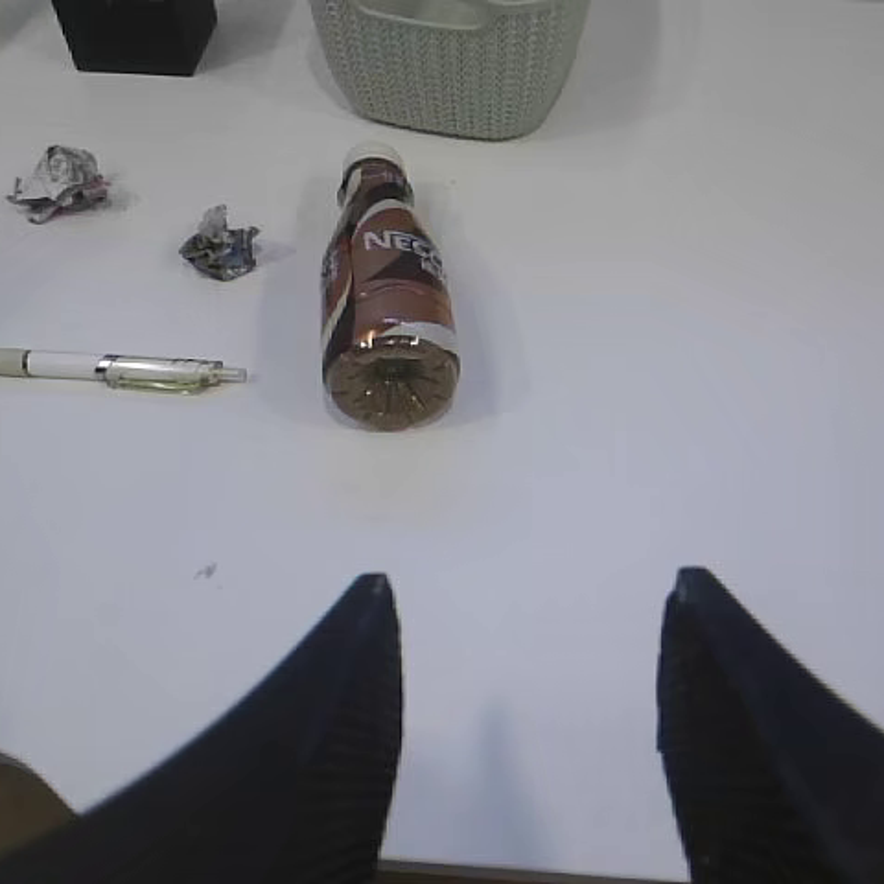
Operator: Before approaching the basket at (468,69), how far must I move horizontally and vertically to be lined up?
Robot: left: 2.3 cm / up: 3.7 cm
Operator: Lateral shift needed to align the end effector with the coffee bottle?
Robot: left: 5.1 cm
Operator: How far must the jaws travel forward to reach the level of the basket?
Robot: 42.5 cm
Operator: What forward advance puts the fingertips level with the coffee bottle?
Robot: 24.4 cm
